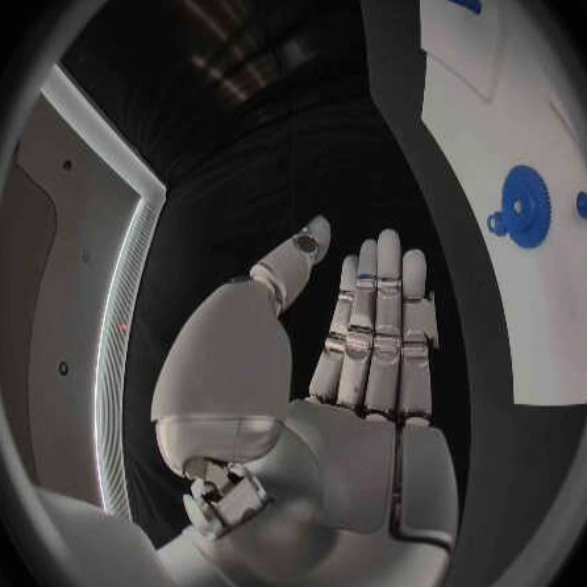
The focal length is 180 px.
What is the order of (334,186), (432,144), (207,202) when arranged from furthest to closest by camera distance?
(207,202) > (334,186) > (432,144)

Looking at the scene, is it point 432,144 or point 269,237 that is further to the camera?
point 269,237

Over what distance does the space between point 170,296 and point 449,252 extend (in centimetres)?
121.9

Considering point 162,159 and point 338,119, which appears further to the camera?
point 162,159

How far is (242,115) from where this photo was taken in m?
0.988

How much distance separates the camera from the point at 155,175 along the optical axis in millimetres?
1242

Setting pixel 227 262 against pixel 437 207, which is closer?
pixel 437 207

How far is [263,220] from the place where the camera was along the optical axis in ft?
2.553

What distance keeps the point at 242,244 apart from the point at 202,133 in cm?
94.6

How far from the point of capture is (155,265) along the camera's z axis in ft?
3.599

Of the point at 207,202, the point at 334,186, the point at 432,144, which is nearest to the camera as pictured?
the point at 432,144

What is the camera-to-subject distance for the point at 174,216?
1.172 metres

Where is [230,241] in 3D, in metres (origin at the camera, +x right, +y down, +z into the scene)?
(-0.304, -0.203, 0.827)

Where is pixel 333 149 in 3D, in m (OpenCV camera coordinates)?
(0.186, -0.550, 0.733)

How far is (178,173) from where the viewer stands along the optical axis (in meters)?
1.279

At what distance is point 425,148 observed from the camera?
0.826ft

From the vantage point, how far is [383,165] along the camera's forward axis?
60.2cm

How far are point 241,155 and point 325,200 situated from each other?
72.4 cm

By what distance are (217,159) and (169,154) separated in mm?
489

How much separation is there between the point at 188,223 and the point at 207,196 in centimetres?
18.5

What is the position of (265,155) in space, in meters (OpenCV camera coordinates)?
(-0.168, -0.640, 0.919)

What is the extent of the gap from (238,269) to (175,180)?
1.286 meters

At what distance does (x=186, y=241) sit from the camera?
0.994m
